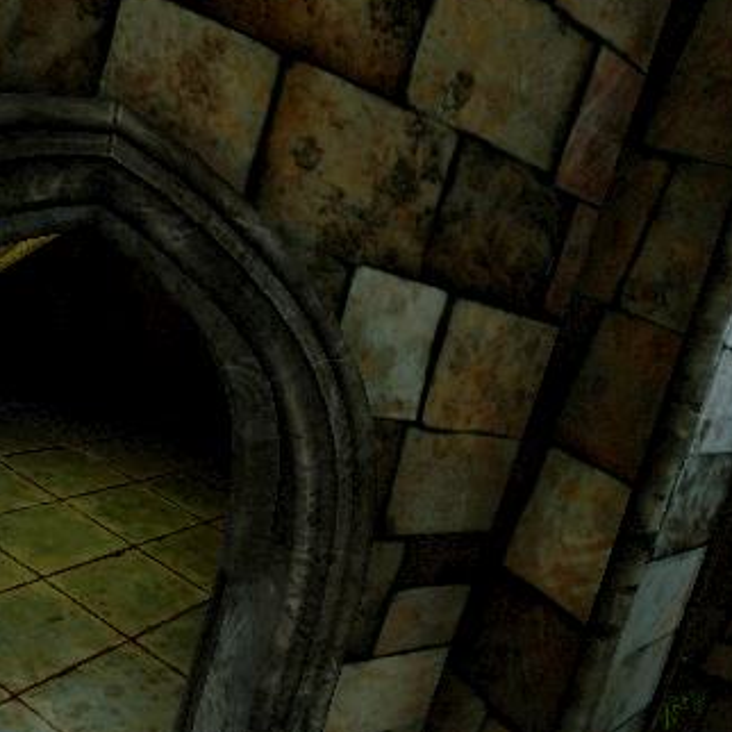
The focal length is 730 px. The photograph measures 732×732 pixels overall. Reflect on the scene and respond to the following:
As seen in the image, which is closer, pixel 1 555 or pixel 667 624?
pixel 667 624

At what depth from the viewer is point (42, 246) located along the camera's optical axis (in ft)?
27.6

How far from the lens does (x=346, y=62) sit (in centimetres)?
200

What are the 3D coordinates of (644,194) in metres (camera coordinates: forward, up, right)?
(2.53, 0.56, 0.95)

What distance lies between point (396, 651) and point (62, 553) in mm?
5374

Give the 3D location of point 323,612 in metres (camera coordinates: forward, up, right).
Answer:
(2.36, -0.84, -0.14)

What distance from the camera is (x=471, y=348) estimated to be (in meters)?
2.50

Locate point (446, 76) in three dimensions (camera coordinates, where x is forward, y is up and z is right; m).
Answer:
(2.15, 0.78, 0.23)

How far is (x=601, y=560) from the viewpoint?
2.46m

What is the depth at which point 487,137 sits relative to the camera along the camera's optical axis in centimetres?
229

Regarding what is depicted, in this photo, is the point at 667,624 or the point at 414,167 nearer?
the point at 414,167

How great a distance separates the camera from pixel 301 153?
2.00 meters

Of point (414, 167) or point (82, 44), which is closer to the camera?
point (82, 44)

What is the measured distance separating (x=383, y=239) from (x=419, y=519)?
1005mm

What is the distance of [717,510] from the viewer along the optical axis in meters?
2.83

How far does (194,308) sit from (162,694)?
14.9ft

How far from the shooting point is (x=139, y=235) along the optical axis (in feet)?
6.72

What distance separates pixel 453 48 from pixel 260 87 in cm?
57

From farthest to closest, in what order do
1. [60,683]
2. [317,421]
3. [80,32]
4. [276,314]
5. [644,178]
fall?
[60,683] > [644,178] > [317,421] > [276,314] > [80,32]

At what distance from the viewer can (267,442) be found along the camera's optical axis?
2388 millimetres

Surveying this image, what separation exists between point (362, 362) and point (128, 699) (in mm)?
4477

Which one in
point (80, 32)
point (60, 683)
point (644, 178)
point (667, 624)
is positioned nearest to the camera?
point (80, 32)

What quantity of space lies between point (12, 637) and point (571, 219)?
214 inches
